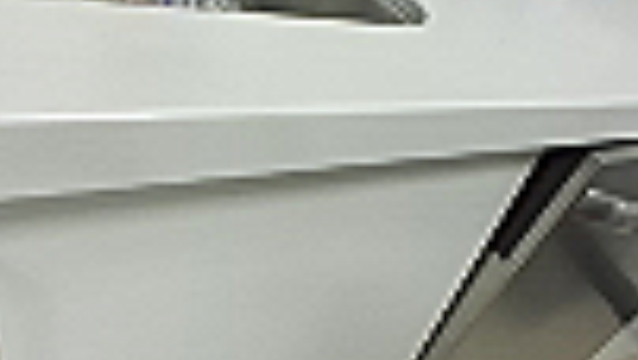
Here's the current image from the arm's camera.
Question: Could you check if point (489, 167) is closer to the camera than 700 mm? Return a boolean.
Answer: true

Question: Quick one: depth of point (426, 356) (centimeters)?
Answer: I'd say 66.9 cm.

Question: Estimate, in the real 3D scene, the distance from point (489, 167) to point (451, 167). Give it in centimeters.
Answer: Estimated: 4.2 cm.

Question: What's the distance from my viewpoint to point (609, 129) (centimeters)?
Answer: The depth is 43.8 cm.

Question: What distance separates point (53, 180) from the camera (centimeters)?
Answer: 25.1 cm or so.

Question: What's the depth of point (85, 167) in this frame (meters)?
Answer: About 0.254 m from the camera.

